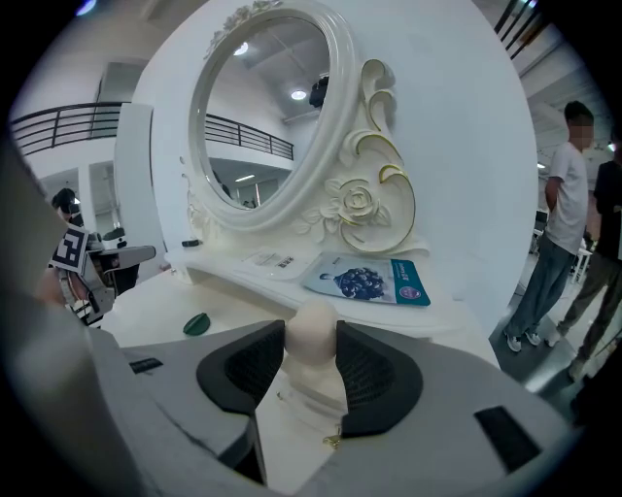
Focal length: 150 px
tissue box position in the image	Not in this picture
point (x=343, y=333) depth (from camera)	88mm
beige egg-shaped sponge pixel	(x=312, y=343)
